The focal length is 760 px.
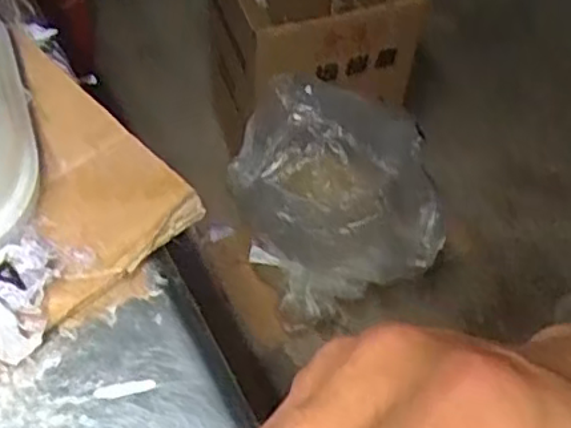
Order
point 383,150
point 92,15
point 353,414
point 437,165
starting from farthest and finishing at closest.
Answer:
point 92,15 → point 437,165 → point 383,150 → point 353,414

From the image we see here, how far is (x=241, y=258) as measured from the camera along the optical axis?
1.124 m

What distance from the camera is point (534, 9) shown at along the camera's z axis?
1.008 meters

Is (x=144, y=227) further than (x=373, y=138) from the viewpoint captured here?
No

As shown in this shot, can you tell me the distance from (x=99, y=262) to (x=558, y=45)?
1017mm

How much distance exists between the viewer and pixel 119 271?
32.0 cm

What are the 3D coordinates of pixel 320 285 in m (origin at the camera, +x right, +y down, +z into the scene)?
(0.047, 0.097, 1.034)

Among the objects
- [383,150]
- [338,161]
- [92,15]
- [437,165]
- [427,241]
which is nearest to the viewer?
[338,161]

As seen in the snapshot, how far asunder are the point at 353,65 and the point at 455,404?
92.6 centimetres

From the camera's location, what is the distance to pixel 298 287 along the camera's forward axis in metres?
1.044

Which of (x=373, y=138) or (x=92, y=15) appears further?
(x=92, y=15)

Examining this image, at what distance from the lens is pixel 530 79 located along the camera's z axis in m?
1.256

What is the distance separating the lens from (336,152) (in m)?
0.877

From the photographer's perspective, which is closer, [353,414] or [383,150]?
[353,414]

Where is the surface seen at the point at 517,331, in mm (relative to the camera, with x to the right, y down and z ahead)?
(351, 179, 1156)

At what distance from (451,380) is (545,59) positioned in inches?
44.86

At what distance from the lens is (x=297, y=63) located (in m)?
1.037

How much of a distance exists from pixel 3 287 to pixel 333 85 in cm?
76.6

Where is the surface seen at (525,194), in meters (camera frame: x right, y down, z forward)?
(0.405, -0.033, 1.287)

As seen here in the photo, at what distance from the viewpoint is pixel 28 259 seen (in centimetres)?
30.0

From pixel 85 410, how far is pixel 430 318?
91.6 centimetres

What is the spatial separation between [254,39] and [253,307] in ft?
1.254

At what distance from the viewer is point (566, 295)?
117.1 cm
